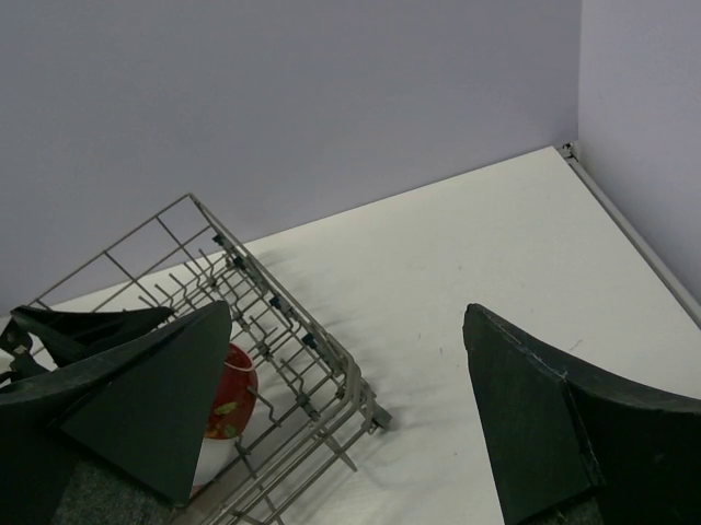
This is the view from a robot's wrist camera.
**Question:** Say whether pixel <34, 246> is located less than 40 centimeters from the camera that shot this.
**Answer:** No.

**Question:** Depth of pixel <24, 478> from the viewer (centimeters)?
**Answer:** 6

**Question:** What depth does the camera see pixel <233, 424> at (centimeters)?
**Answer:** 43

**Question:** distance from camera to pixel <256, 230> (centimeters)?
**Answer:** 78

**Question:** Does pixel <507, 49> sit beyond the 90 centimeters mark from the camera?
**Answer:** No.

